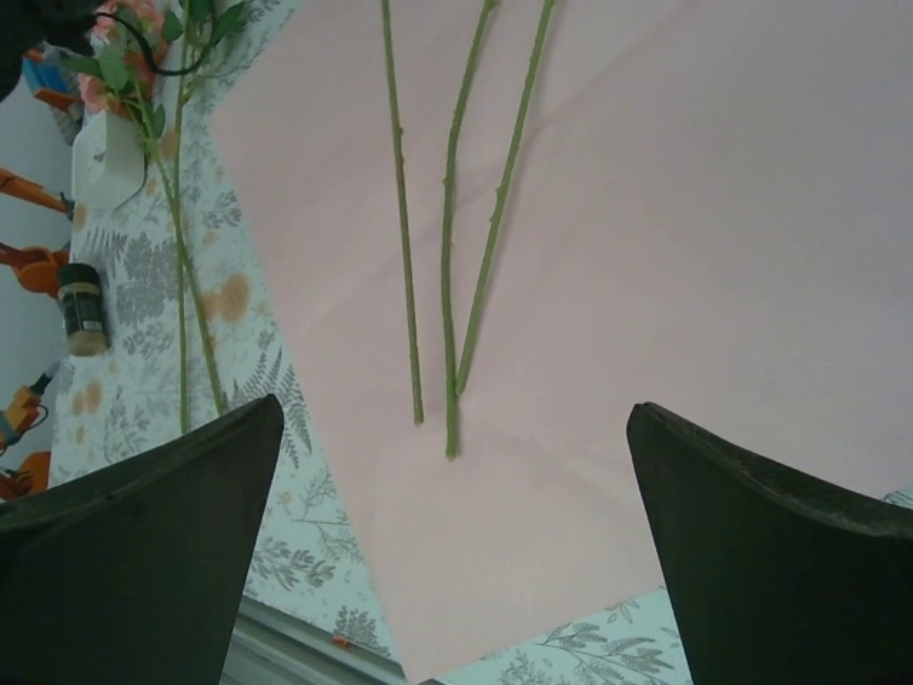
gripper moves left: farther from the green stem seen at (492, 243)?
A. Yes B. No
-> A.
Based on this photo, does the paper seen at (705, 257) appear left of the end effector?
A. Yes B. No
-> B.
